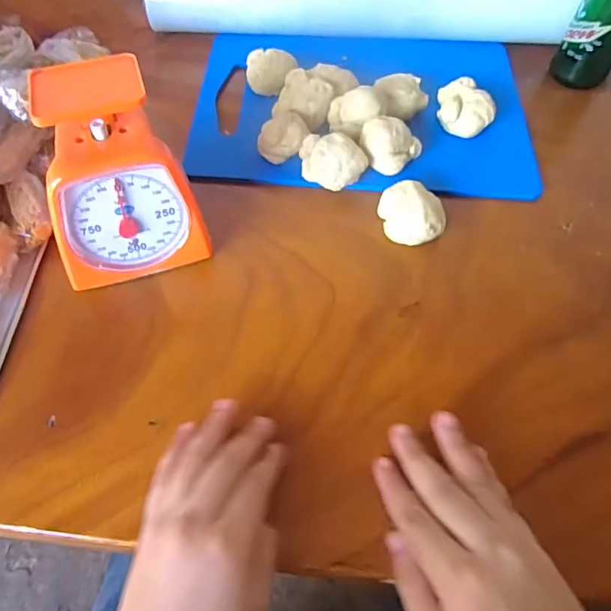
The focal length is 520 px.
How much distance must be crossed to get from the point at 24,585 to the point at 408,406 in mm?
940

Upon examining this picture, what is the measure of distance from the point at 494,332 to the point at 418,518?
0.532 ft

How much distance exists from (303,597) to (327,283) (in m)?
0.76

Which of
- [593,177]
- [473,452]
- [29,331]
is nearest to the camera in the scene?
[473,452]

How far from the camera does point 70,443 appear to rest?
0.36 m

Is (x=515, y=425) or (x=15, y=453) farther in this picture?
(x=515, y=425)

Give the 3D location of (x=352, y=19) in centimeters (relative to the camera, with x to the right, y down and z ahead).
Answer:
(5.3, -33.3, 58.4)

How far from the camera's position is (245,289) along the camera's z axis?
1.424ft

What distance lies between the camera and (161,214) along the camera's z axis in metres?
0.40

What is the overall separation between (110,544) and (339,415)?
177mm

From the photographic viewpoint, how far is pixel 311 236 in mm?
464

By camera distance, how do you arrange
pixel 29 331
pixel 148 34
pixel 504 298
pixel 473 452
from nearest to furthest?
pixel 473 452 < pixel 29 331 < pixel 504 298 < pixel 148 34

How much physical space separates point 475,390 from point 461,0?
43.1 centimetres

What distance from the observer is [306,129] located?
1.585 feet

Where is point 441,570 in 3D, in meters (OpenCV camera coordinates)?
(0.070, 0.139, 0.302)

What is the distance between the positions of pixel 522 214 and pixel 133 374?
36.7 cm

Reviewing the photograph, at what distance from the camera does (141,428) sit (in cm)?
37.3

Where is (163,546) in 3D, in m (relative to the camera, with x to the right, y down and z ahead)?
(-0.082, 0.135, 0.297)

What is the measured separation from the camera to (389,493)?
347 mm

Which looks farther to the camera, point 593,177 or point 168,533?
point 593,177

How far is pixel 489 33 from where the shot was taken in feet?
1.93

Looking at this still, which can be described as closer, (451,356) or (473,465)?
(473,465)

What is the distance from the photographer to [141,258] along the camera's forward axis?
42.4 centimetres
